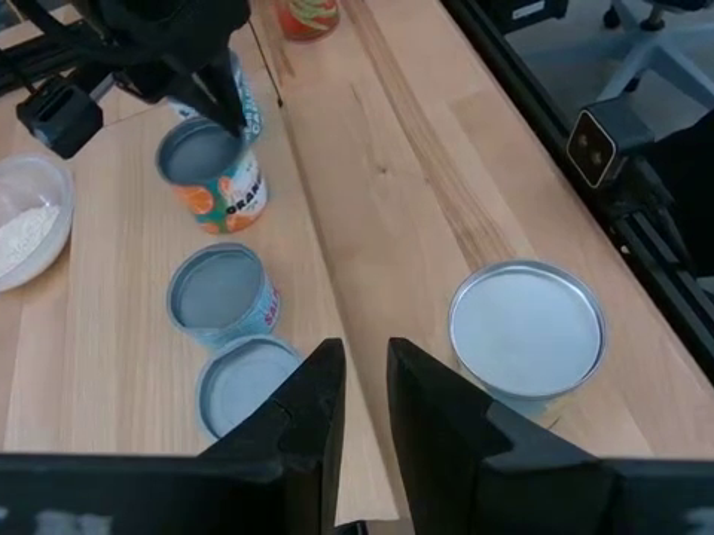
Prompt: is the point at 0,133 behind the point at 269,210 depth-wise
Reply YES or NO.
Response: YES.

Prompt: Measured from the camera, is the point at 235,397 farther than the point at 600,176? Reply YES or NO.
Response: NO.

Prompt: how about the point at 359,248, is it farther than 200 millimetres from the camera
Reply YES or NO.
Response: YES.

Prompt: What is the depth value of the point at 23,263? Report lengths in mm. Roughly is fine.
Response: 390

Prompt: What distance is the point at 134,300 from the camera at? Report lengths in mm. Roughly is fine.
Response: 336

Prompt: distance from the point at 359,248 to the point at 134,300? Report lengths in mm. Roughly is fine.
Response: 172

